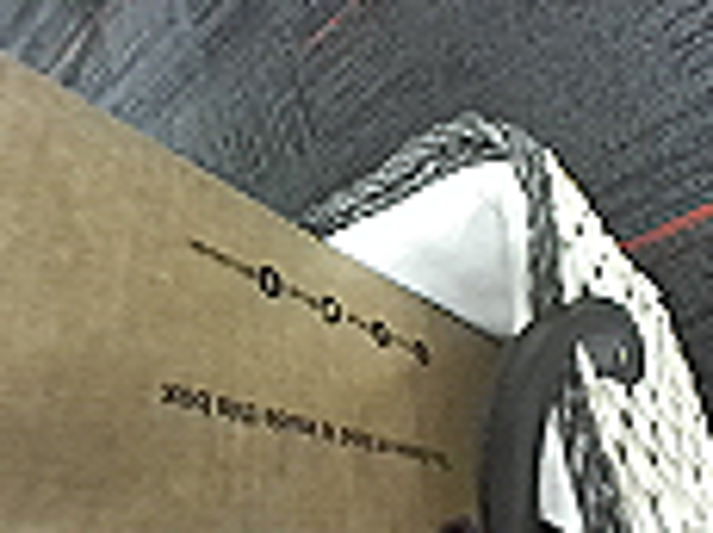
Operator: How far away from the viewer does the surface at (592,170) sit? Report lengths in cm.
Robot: 37.9 cm
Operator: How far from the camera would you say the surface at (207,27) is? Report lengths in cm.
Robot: 69.1 cm
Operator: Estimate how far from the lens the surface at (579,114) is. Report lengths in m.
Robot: 0.388 m
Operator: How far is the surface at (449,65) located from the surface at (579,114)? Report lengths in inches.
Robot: 5.1 in
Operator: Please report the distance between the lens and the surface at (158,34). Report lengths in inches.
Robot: 30.0 in
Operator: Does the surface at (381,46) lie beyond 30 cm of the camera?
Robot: Yes
